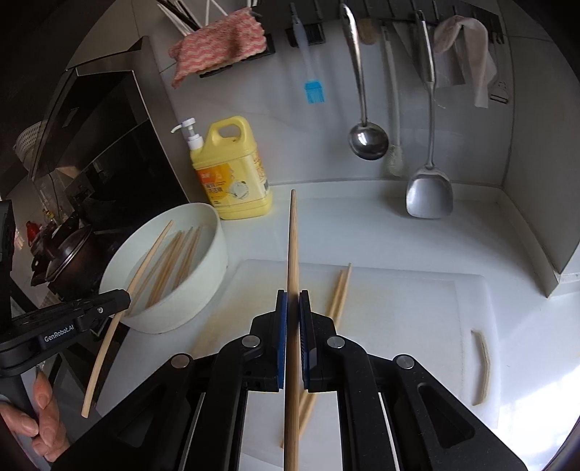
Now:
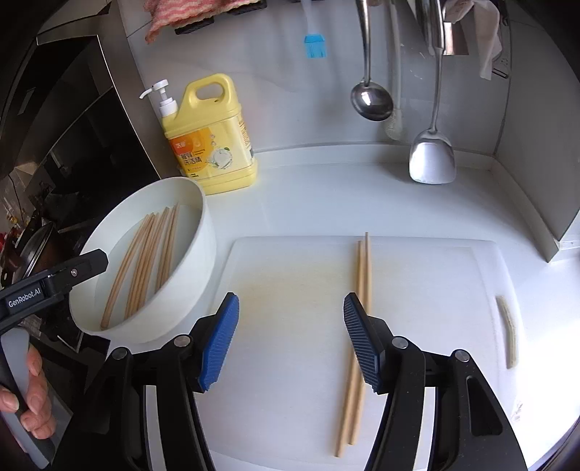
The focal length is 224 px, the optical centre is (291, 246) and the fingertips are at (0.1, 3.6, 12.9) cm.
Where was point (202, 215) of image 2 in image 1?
[215, 238]
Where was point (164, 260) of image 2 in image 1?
[183, 269]
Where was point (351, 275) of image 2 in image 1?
[328, 299]
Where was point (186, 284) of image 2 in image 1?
[196, 291]
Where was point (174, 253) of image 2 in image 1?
[192, 265]
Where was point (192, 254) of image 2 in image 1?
[203, 268]
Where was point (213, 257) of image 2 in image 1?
[222, 273]
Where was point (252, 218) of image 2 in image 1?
[260, 244]
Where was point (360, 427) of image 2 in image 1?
[307, 425]
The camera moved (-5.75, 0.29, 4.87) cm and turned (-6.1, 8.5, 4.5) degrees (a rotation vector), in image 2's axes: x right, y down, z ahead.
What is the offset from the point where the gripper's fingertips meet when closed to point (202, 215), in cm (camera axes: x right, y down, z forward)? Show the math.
In image 1: (215, 238)
Lens distortion: small
Corrected for the turn = (215, 238) rotated by (6.1, -8.5, -4.5) degrees = (173, 220)
Parallax in x = 173 − 202 = -29 px
Pixels from centre = 173 − 291 = -118 px
Depth = (focal length × move right − pixels from centre × move ahead) ÷ parallax = (224 × (-5.75) − (-118) × 4.87) ÷ (-29) = (-1288 − (-574.66)) ÷ (-29) = -713.34 ÷ (-29) = 24.6 cm
Right of the camera ≈ -10.5 cm
Down from the camera ≈ -3.7 cm
From the fingertips = (right, down, depth) − fingertips = (-10.5, -3.7, 24.6) − (0.1, 3.6, 12.9) = (-10.6, -7.3, 11.7) cm
Is that point where the fingertips would close? no
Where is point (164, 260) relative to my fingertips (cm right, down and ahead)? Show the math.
In image 1: (183, 269)
Lens distortion: too large to triangulate
Estimated depth ≈ 28.8 cm
Right of the camera ≈ -18.5 cm
Down from the camera ≈ 2.0 cm
From the fingertips = (right, down, depth) − fingertips = (-18.5, 2.0, 28.8) − (0.1, 3.6, 12.9) = (-18.6, -1.6, 15.9) cm
Is that point where the fingertips would close? no
